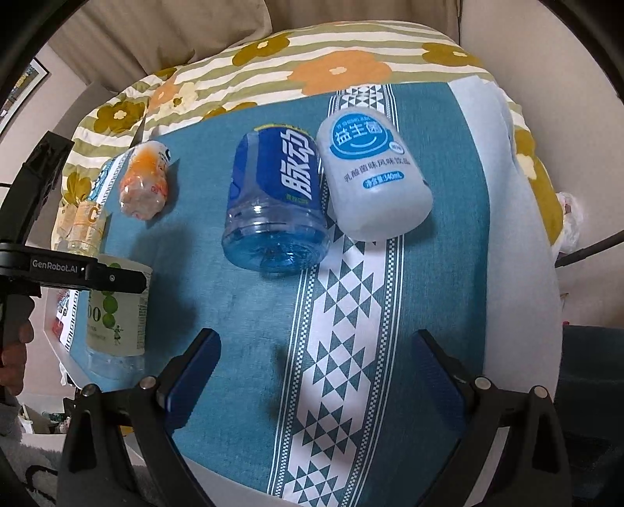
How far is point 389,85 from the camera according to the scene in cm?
22.2

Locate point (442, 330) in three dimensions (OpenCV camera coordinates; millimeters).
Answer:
(84, 42, 135)

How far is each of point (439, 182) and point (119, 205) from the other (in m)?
0.42

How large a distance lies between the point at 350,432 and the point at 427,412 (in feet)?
0.17

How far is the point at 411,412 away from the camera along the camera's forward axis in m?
0.12

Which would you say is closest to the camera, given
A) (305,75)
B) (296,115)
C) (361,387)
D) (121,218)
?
(361,387)

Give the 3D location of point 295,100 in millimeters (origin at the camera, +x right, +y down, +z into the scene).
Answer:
(-21, -200, 239)

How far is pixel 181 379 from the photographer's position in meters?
0.07

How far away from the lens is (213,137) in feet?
0.82

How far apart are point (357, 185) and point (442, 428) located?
163 mm

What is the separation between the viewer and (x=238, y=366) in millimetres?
162

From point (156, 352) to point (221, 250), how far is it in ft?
0.39

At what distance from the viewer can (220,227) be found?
0.663ft

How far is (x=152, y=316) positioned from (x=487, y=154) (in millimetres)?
338

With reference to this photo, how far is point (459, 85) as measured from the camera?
0.599ft

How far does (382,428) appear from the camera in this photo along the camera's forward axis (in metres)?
0.13

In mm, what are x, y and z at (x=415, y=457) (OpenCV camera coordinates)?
(70, 130, 113)

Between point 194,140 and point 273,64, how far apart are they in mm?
611

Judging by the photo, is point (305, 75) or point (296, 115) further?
point (305, 75)

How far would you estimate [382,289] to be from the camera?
0.505 feet

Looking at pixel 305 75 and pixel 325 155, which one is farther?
pixel 305 75

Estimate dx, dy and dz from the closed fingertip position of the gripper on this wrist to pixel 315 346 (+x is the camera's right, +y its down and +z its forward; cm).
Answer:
(0.1, 1.7, 2.5)

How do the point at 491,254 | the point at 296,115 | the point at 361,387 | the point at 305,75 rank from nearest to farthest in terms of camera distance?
the point at 491,254
the point at 361,387
the point at 296,115
the point at 305,75

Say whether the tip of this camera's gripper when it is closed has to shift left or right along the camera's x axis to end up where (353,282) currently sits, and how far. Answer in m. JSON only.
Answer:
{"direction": "right", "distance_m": 0.026}

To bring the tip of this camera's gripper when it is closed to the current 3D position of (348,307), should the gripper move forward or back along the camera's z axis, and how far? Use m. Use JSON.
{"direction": "forward", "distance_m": 0.027}

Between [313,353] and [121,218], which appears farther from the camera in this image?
[121,218]

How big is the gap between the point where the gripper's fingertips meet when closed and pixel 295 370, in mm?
44
